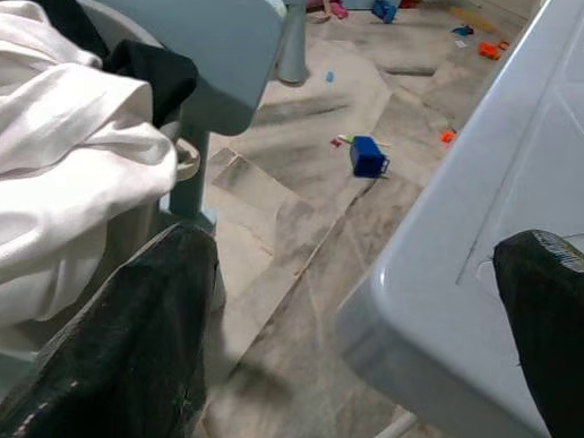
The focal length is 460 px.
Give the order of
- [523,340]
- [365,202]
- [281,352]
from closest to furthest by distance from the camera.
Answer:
1. [523,340]
2. [281,352]
3. [365,202]

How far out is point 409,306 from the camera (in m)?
0.148

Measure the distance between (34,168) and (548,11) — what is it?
382mm

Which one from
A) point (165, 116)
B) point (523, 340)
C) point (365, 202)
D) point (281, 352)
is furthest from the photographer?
point (365, 202)

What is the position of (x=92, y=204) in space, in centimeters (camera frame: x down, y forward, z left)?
(-0.9, 28.9, 12.2)

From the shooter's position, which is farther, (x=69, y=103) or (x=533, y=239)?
(x=69, y=103)

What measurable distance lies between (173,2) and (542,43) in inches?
13.79

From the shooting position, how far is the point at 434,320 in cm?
14.6

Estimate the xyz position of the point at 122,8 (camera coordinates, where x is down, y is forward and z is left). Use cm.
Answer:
(-21.7, 48.3, 17.4)

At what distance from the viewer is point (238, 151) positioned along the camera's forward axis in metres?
1.189

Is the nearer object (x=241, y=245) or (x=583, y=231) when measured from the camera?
(x=583, y=231)

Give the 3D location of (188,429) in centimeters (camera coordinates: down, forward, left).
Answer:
(36.6, 80.9, 17.9)

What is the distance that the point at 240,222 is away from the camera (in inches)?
41.89

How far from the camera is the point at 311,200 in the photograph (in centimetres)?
114.1

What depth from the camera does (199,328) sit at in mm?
95

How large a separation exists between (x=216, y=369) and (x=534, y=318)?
0.857 metres

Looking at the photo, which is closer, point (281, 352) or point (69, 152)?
point (69, 152)

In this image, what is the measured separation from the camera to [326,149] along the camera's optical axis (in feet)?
4.106

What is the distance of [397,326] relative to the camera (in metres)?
0.144

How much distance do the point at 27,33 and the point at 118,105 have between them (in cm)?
8.3

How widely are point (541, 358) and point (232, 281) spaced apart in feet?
3.025

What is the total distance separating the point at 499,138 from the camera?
0.713ft

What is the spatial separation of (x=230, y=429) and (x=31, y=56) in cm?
70.0
